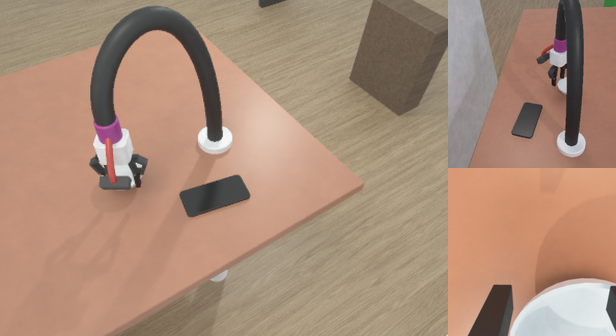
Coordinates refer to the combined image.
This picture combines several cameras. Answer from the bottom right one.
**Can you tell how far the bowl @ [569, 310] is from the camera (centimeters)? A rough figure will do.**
15 centimeters

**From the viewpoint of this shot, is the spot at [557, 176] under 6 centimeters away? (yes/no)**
no

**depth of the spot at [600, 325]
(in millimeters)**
151 millimeters

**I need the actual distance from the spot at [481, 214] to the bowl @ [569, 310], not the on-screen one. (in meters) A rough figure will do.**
0.10 meters

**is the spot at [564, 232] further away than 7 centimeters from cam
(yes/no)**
yes

